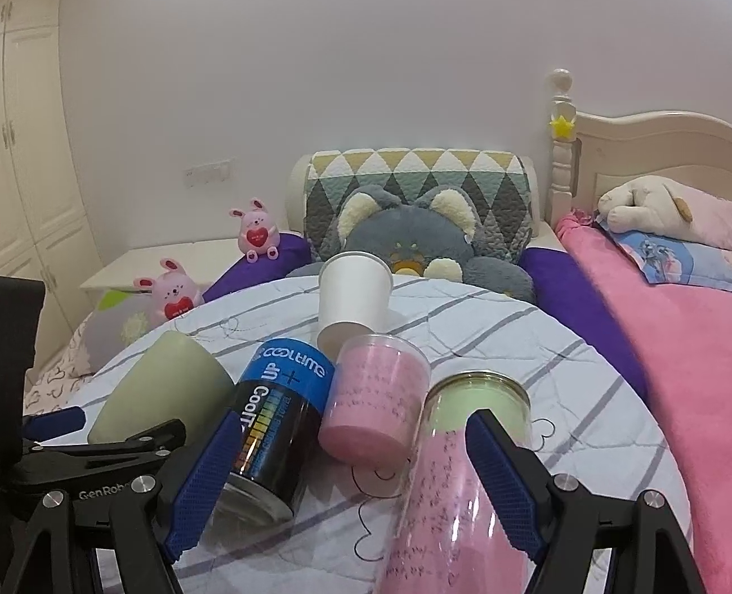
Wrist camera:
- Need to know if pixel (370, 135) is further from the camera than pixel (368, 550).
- yes
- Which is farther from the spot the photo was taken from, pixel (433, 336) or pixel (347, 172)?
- pixel (347, 172)
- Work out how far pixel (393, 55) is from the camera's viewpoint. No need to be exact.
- 88 cm
